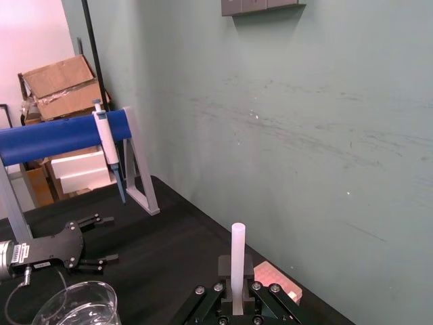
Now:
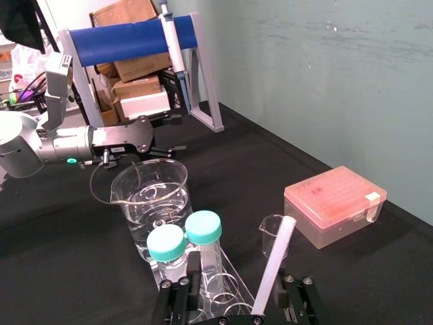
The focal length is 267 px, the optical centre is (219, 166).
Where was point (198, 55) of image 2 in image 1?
[132, 144]
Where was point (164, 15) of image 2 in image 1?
[98, 114]
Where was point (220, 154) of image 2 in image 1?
[156, 242]
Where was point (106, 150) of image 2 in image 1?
[28, 268]
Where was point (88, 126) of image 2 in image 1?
[7, 243]
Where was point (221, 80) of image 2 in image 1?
[159, 143]
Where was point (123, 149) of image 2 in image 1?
[48, 263]
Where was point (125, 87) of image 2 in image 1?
hidden
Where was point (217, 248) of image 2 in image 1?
out of view
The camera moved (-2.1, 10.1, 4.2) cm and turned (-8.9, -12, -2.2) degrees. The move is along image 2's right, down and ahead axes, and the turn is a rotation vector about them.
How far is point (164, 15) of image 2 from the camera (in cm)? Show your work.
In image 1: (98, 114)
Lens distortion: small
With the camera's turn undone = (98, 114) rotated by (8.9, 12, 2.2) degrees = (160, 71)
Parallax in y = 71 - 15 = 56 px
Pixels from centre = 71 - 166 = -95 px
Depth = (focal length * move down - pixels from centre * move ahead) / parallax = (267 * 10.1 - (-95) * 4.2) / 56 = (2696.7 - (-399)) / 56 = 3095.7 / 56 = 55.3 cm
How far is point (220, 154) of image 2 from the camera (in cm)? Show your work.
In image 1: (156, 242)
Lens distortion: small
With the camera's turn undone = (156, 242) rotated by (8.9, 12, 2.2) degrees = (212, 196)
Parallax in y = 196 - 154 = 42 px
Pixels from centre = 196 - 166 = 30 px
Depth = (focal length * move down - pixels from centre * move ahead) / parallax = (267 * 10.1 - 30 * 4.2) / 42 = (2696.7 - 126) / 42 = 2570.7 / 42 = 61.2 cm
